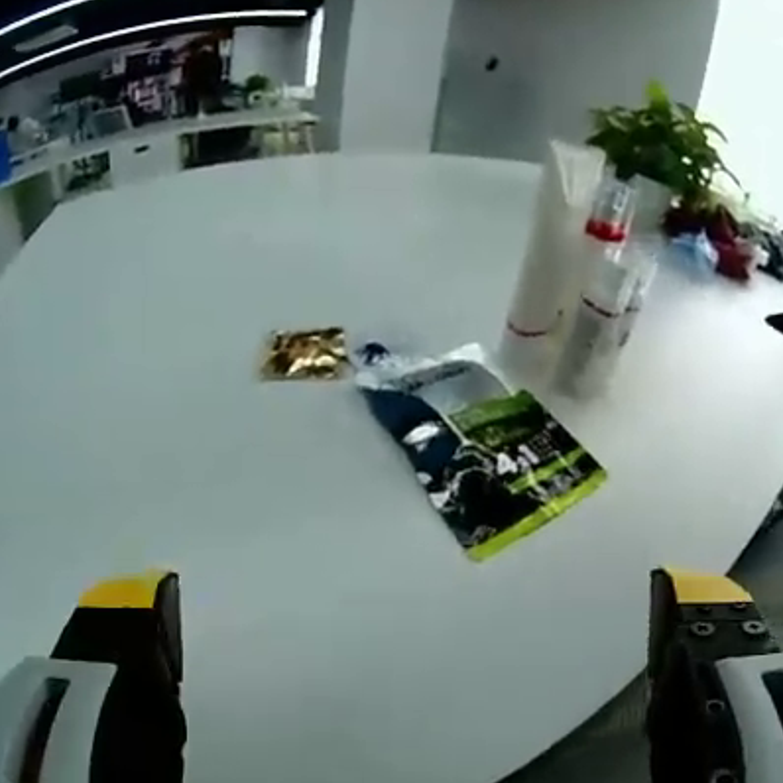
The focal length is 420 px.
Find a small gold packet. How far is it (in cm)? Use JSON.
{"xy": [303, 353], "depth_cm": 33.1}
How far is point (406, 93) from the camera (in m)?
2.26
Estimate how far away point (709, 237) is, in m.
0.72
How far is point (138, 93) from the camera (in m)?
2.71
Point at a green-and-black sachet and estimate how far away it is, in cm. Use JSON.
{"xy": [484, 449], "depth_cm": 27.1}
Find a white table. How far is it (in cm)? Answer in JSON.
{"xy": [126, 388], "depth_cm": 28.0}
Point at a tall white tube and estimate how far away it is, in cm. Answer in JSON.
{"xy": [542, 242], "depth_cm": 27.5}
